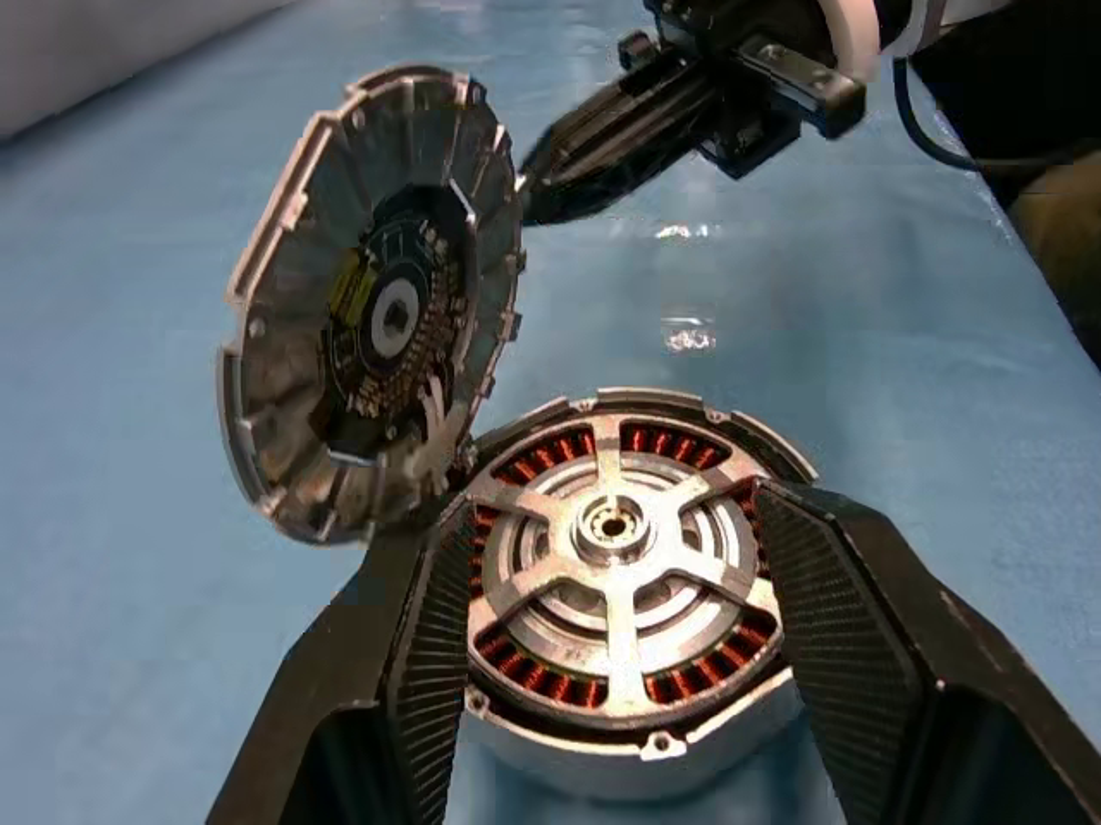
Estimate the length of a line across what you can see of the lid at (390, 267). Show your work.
Real size: about 8.0 cm
Opposite edges: (272, 519), (478, 84)
Apparent size = sqrt((478 - 272)^2 + (519 - 84)^2) = 481 px
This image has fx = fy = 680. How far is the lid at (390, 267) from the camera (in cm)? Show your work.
Depth = focal length * real size / apparent size = 680 * 8.0 / 481 = 11.3 cm
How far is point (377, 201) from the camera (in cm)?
10.7
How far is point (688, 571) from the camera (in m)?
0.135
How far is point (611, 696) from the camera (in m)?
0.120
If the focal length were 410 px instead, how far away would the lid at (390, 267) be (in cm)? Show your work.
Depth = focal length * real size / apparent size = 410 * 8.0 / 481 = 6.8 cm
